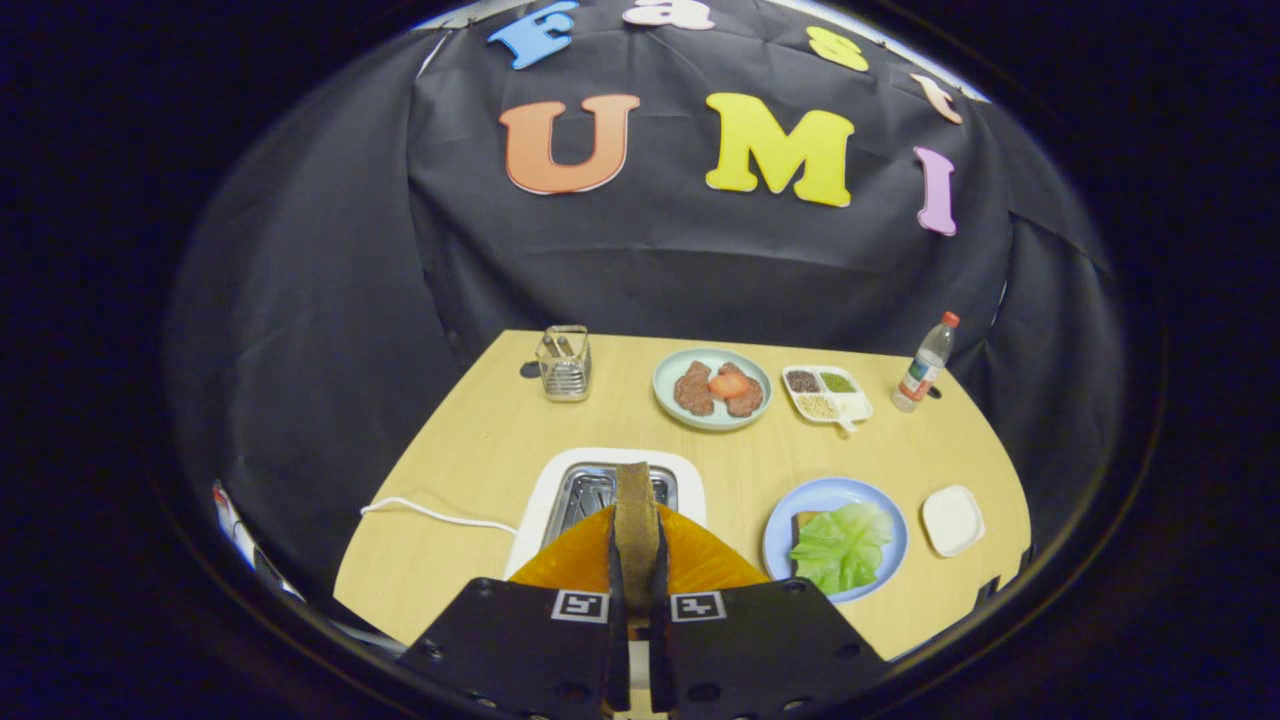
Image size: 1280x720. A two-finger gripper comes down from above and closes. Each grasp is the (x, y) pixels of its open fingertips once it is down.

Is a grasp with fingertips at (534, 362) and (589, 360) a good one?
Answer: Yes

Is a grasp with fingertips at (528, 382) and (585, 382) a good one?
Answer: No

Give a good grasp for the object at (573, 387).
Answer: [[534, 362], [590, 356]]

